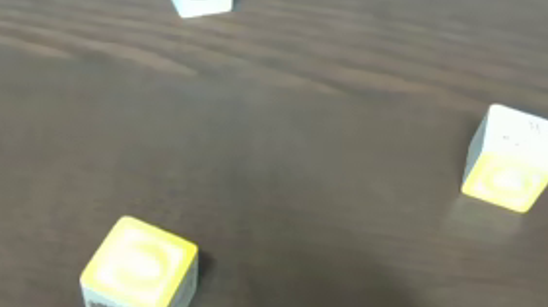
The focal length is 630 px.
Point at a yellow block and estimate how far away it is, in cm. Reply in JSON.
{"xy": [138, 267], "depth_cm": 20.7}
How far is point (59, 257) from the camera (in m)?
0.24
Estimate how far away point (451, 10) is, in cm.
37.0
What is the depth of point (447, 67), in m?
0.34
